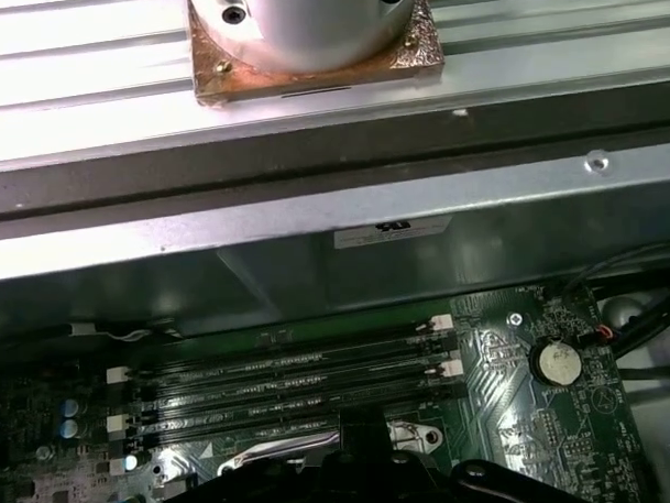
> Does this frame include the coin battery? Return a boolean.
True
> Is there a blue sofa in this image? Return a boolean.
False
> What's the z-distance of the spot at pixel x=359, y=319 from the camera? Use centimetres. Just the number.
21.3
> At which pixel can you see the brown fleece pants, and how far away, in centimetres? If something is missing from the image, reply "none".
none
